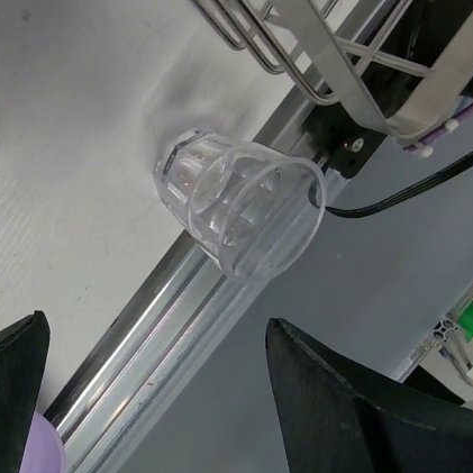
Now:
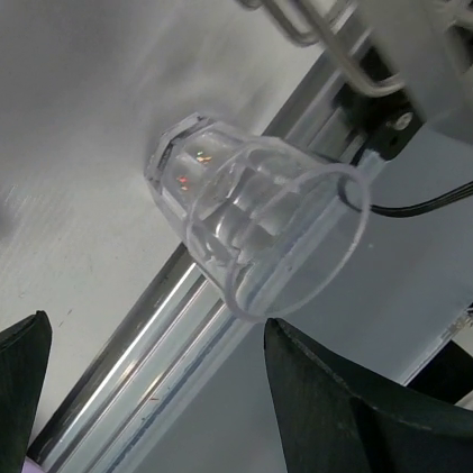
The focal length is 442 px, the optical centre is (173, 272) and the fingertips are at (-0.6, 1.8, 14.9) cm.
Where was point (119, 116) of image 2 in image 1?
[136, 126]
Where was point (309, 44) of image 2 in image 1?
[280, 73]
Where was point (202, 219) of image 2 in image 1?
[198, 213]
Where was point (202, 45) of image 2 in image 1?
[201, 77]
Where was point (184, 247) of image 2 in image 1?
[184, 235]
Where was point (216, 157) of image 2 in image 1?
[210, 157]
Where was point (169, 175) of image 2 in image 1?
[173, 174]
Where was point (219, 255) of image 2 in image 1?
[213, 240]
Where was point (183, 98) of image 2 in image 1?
[186, 117]
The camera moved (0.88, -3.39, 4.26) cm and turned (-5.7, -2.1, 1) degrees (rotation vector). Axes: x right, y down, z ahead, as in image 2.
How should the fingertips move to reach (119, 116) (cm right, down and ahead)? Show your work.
Match in image 1: (136, 126)
Lens distortion: small
Without the rotation = (136, 126) rotated by (5.7, 2.1, -1) degrees = (148, 76)
Disparity in y = 76 - 116 = -40 px
Pixels from centre = 76 - 272 = -196 px
Depth = (focal length · move down - pixels from centre · move ahead) / disparity = (442 · (-3.39) - (-196) · 4.26) / (-40) = (-1498.38 - (-834.96)) / (-40) = -663.42 / (-40) = 16.6 cm
Right of the camera = (x - centre x) · depth / focal length = (119 - 173) · 16.6 / 442 = -2.0 cm
Down from the camera = (y - centre y) · depth / focal length = (116 - 272) · 16.6 / 442 = -5.9 cm
Offset = (right, down, depth) - fingertips = (-2.0, -5.9, 16.6) - (-0.6, 1.8, 14.9) = (-1.4, -7.7, 1.7) cm
Between the fingers? no
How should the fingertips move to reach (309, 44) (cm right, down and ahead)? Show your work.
Match in image 1: (280, 73)
Lens distortion: small
Without the rotation = (280, 73) rotated by (5.7, 2.1, -1) degrees = (299, 13)
Disparity in y = 13 - 44 = -31 px
Pixels from centre = 13 - 272 = -259 px
Depth = (focal length · move down - pixels from centre · move ahead) / disparity = (442 · (-3.39) - (-259) · 4.26) / (-31) = (-1498.38 - (-1103.34)) / (-31) = -395.04 / (-31) = 12.7 cm
Right of the camera = (x - centre x) · depth / focal length = (309 - 173) · 12.7 / 442 = 3.9 cm
Down from the camera = (y - centre y) · depth / focal length = (44 - 272) · 12.7 / 442 = -6.6 cm
Offset = (right, down, depth) - fingertips = (3.9, -6.6, 12.7) - (-0.6, 1.8, 14.9) = (4.5, -8.4, -2.2) cm
Between the fingers? no
